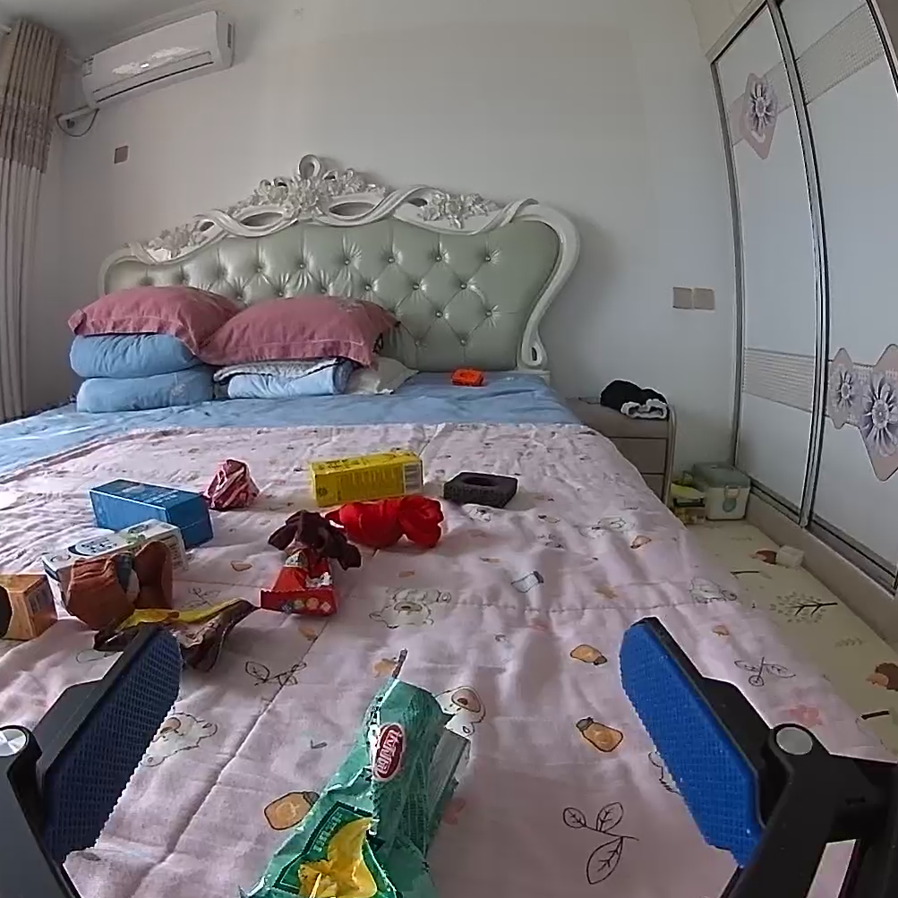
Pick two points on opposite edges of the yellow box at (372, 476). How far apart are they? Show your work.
Physical size ≈ 12.1 cm
Edges: (312, 485), (421, 469)
Size in pixels = √((421 − 312)² + (485 − 469)²) = 110 px
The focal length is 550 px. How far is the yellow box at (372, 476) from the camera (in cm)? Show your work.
Depth = focal length × physical size / size in pixels = 550 × 12.1 / 110 = 60.5 cm
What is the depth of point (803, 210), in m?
1.335
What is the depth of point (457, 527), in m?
0.507
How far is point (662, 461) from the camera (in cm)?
184.2
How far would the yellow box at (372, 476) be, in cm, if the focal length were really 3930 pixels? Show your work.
Depth = focal length × physical size / size in pixels = 3930 × 12.1 / 110 = 432.3 cm
